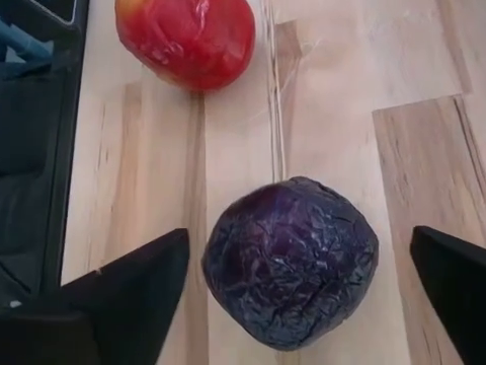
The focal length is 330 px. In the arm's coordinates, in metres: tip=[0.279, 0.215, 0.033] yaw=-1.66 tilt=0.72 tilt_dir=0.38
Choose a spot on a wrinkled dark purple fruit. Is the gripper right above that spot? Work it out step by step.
Wrinkled dark purple fruit: at (290, 261)
Going straight down, the gripper lands at: (308, 239)
Gap right in the image ≈ -0.002 m
Gap up in the image ≈ -0.007 m
Image right, in the arm's axes = (cos(yaw), sin(yaw)) = (cos(-1.66), sin(-1.66)) = (-0.089, -0.996)
Image up, in the arm's axes = (-sin(yaw), cos(yaw)) = (0.996, -0.089)
Move = gap right · image right + gap up · image up = -0.002 · (-0.089, -0.996) + (-0.007) · (0.996, -0.089) = (-0.007, 0.003) m
Goal = tip + move = (0.279, 0.215) + (-0.007, 0.003) = (0.272, 0.218) m
Distance to move = √((-0.007)² + 0.003²) = 0.008 m
Lined up (within 0.02 m)? 0.008 < 0.02, so yes
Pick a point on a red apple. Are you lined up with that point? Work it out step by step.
Red apple: at (186, 38)
Going straight down, the gripper lands at: (308, 239)
Gap right in the image ≈ -0.049 m
Gap up in the image ≈ 0.086 m
Image right, in the arm's axes = (cos(yaw), sin(yaw)) = (cos(-1.66), sin(-1.66)) = (-0.089, -0.996)
Image up, in the arm's axes = (-sin(yaw), cos(yaw)) = (0.996, -0.089)
Move = gap right · image right + gap up · image up = -0.049 · (-0.089, -0.996) + 0.086 · (0.996, -0.089) = (0.090, 0.041) m
Goal = tip + move = (0.279, 0.215) + (0.090, 0.041) = (0.369, 0.256) m
Distance to move = √(0.090² + 0.041²) = 0.099 m
Lined up (within 0.02 m)? 0.099 ≥ 0.02, so no
